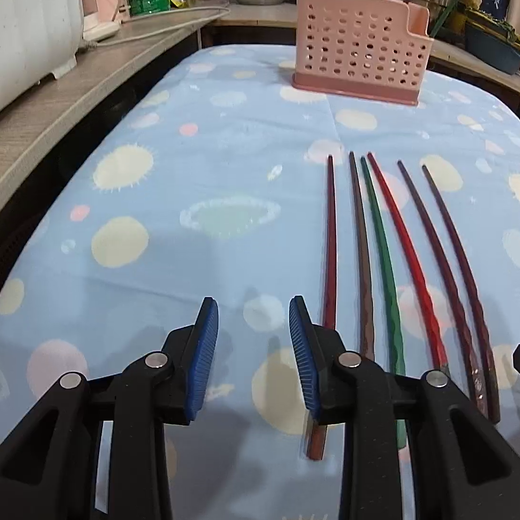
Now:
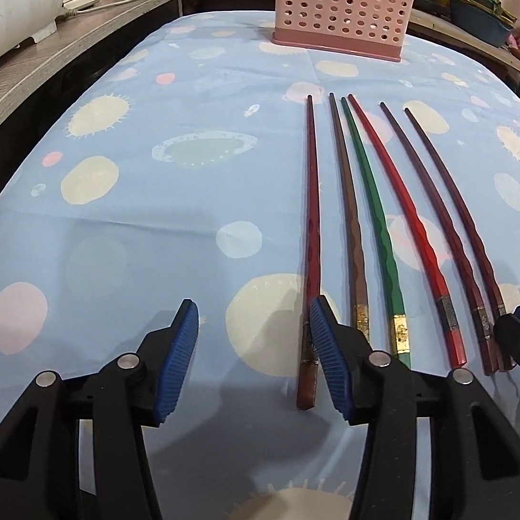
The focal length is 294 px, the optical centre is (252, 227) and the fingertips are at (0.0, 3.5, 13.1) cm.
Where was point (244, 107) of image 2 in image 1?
[267, 169]
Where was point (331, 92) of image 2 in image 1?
[351, 151]
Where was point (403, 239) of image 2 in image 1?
[411, 310]
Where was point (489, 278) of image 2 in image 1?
[485, 343]
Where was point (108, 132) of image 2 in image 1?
[134, 189]
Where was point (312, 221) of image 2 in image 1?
[330, 297]
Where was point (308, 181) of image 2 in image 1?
[327, 253]
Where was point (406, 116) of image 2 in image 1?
[423, 174]
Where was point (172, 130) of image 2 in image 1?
[198, 192]
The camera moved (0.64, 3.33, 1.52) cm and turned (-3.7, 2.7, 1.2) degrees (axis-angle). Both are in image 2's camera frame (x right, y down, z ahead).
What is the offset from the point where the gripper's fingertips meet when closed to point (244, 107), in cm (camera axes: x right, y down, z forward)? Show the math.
In image 1: (267, 169)
Lens distortion: too large to triangulate
Depth ≈ 22.9 cm
Right of the camera ≈ -0.7 cm
Down from the camera ≈ -9.9 cm
Offset = (right, down, depth) − fingertips = (-0.7, -9.9, 22.9) − (0.0, 3.5, 13.1) = (-0.7, -13.4, 9.8) cm
Between the fingers? no
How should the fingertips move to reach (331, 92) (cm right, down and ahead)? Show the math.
In image 1: (351, 151)
Lens distortion: too large to triangulate
Depth ≈ 24.5 cm
Right of the camera ≈ 7.3 cm
Down from the camera ≈ -12.5 cm
Offset = (right, down, depth) − fingertips = (7.3, -12.5, 24.5) − (0.0, 3.5, 13.1) = (7.3, -16.0, 11.4) cm
Between the fingers? no
